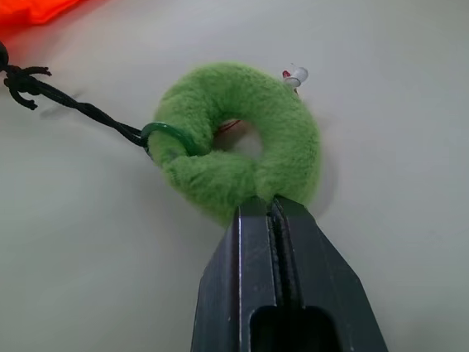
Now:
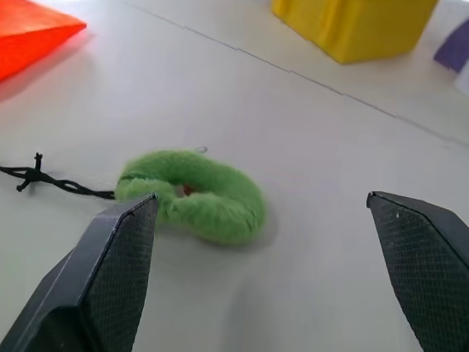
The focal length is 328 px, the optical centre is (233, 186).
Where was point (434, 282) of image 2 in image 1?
on the gripper
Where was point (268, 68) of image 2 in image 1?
out of view
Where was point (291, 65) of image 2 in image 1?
out of view
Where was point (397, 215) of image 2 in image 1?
on the gripper
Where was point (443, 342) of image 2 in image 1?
on the gripper
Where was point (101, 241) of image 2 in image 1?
on the gripper
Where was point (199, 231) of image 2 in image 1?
moved
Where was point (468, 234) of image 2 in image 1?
on the gripper
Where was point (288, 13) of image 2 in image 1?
out of view
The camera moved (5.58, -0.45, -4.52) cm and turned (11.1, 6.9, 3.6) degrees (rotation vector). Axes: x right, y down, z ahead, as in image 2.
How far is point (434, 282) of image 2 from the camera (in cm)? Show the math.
Match in image 1: it moves with the camera, so can't triangulate
Depth: about 6.9 cm
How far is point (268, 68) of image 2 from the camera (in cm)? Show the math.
Match in image 1: out of view, so can't triangulate
Depth: about 32.0 cm
